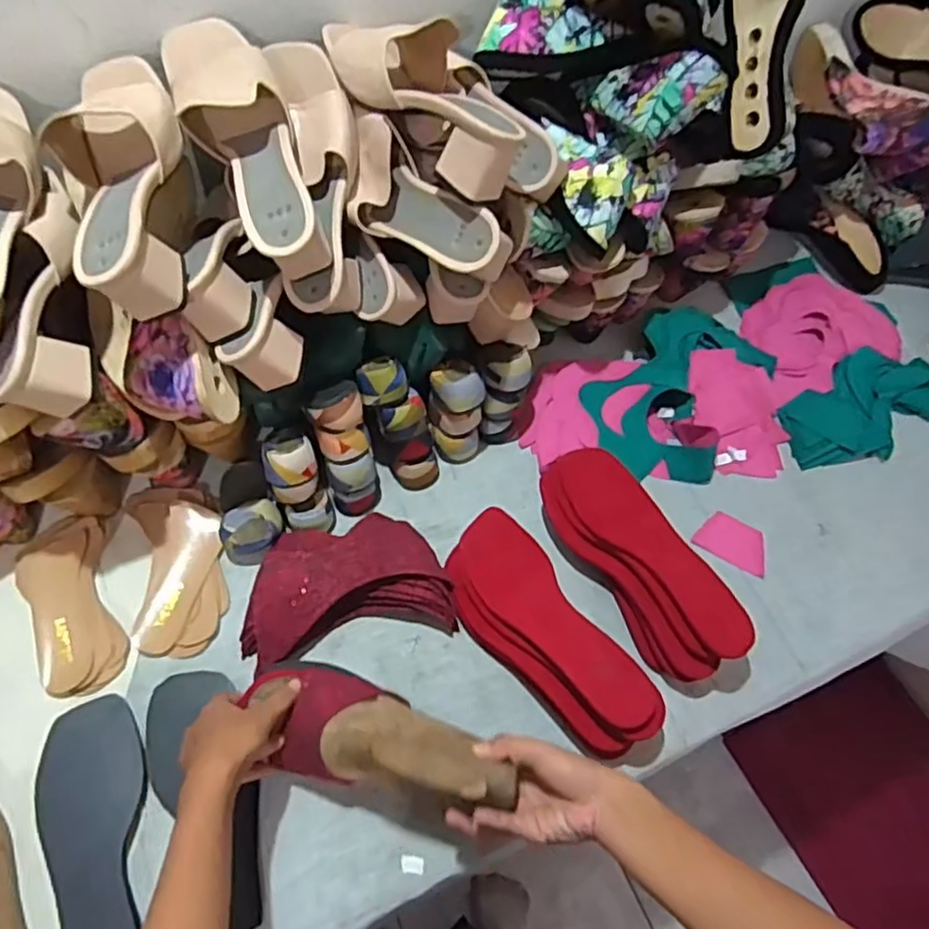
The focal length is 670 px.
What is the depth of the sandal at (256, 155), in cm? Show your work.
Edges: (195, 21), (299, 278)
Actual size ≈ 23.7 cm
Size in the image = √((299 - 195)² + (278 - 21)²) = 277 px
Distance from the camera = focal length · actual size / size in the image = 670 · 23.7 / 277 = 57.3 cm
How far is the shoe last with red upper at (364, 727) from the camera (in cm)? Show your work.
Edges: (243, 695), (515, 806)
Actual size ≈ 24.0 cm
Size in the image = √((515 - 243)² + (806 - 695)²) = 294 px
Distance from the camera = focal length · actual size / size in the image = 670 · 24.0 / 294 = 54.7 cm
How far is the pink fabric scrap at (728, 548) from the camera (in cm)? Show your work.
Edges: (694, 532), (765, 570)
Actual size ≈ 9.0 cm
Size in the image = √((765 - 694)² + (570 - 532)²) = 81 px
Distance from the camera = focal length · actual size / size in the image = 670 · 9.0 / 81 = 74.4 cm
